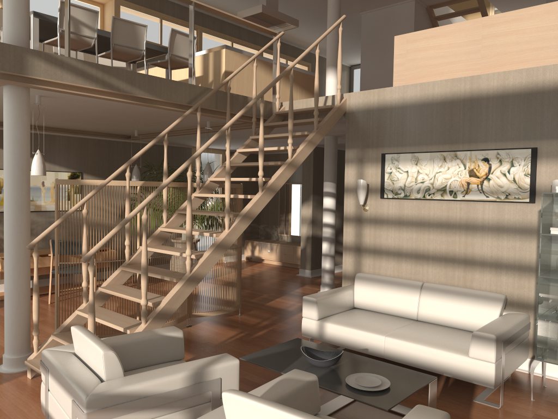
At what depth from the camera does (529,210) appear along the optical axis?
4294 mm

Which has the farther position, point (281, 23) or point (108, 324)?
point (281, 23)

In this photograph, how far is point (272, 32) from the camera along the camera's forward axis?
20.2ft

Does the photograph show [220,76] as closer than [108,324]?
No

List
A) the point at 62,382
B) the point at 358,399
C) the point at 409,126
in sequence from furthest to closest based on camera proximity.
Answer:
1. the point at 409,126
2. the point at 358,399
3. the point at 62,382

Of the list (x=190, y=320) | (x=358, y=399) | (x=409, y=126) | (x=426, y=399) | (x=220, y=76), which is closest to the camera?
(x=358, y=399)

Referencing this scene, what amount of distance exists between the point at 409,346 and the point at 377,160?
2.16 metres

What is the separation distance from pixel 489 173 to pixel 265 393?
3181 mm

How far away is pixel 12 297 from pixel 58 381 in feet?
5.76

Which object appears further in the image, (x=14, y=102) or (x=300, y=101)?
(x=300, y=101)

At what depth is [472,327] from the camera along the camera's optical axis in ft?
13.6

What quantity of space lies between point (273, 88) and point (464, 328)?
3.71 metres

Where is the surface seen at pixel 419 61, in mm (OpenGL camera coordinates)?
(1502, 1572, -5154)

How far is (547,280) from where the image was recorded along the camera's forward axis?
386cm

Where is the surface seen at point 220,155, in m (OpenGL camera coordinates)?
(-1.23, 1.14, -10.17)

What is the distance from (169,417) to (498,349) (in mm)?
2355

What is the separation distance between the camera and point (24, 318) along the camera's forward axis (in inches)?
163

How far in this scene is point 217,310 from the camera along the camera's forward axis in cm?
630

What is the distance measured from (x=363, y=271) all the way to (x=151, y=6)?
640cm

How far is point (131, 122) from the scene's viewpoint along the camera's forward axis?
6736 mm

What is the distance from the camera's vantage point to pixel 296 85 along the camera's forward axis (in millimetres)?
8094

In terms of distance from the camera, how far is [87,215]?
426 centimetres

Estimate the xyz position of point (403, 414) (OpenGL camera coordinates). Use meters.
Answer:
(0.88, -1.45, -3.42)
